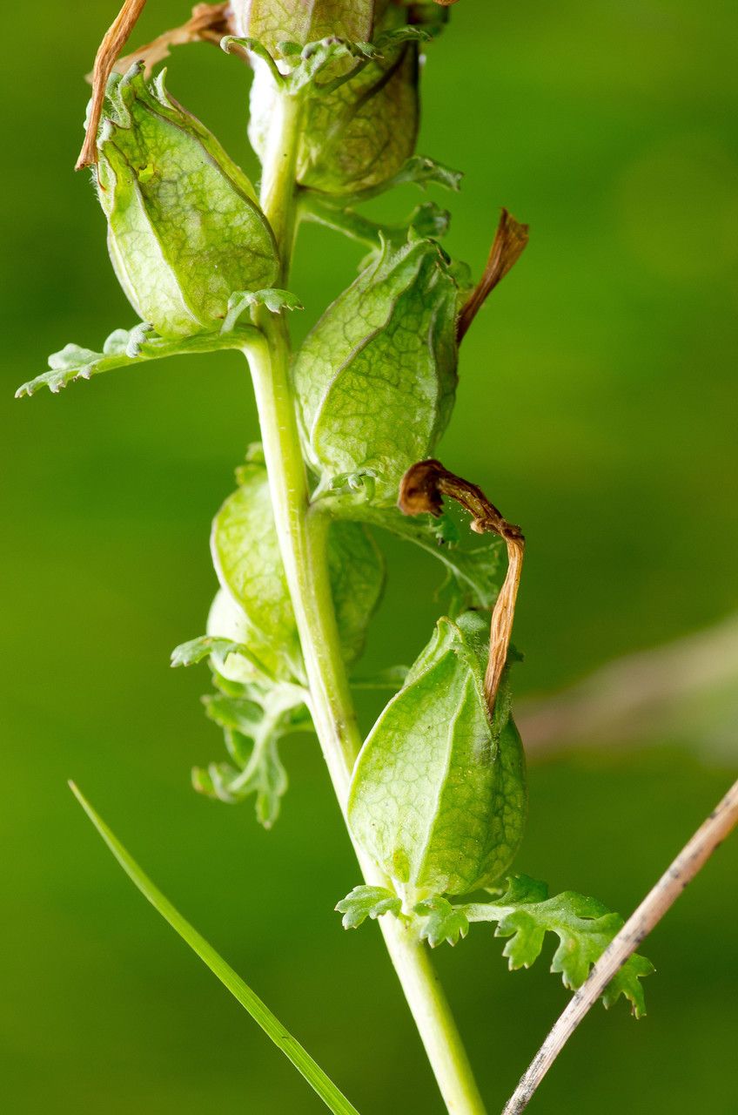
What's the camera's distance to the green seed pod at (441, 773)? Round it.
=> Roughly 7 cm
